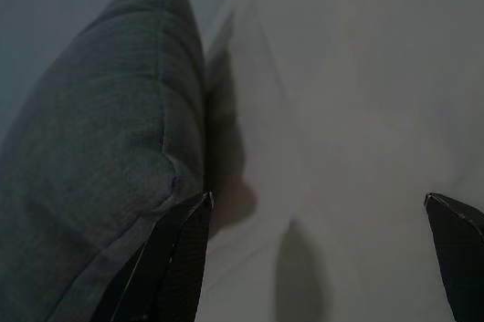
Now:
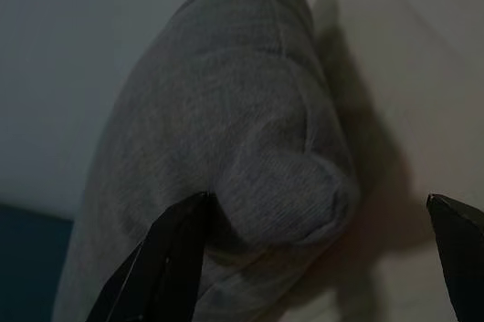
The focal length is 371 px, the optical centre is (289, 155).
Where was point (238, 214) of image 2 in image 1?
[104, 190]
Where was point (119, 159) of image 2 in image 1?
[21, 154]
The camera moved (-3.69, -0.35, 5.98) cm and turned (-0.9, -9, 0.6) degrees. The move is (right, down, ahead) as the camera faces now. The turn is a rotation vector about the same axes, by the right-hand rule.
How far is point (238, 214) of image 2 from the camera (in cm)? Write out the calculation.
In image 1: (104, 190)
Lens distortion: small
Corrected for the turn = (104, 190) rotated by (0.9, 9, -0.6) degrees = (173, 184)
Shift in x = 173 - 238 = -65 px
Pixels from centre = 173 - 289 = -116 px
Depth = (focal length * move right - pixels from centre * move ahead) / shift = (371 * (-3.69) - (-116) * 5.98) / (-65) = (-1368.99 - (-693.68)) / (-65) = -675.31 / (-65) = 10.4 cm
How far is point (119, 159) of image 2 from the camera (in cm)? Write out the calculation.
In image 1: (21, 154)
Lens distortion: small
Corrected for the turn = (21, 154) rotated by (0.9, 9, -0.6) degrees = (101, 151)
Shift in x = 101 - 119 = -18 px
Pixels from centre = 101 - 289 = -188 px
Depth = (focal length * move right - pixels from centre * move ahead) / shift = (371 * (-3.69) - (-188) * 5.98) / (-18) = (-1368.99 - (-1124.24)) / (-18) = -244.75 / (-18) = 13.6 cm
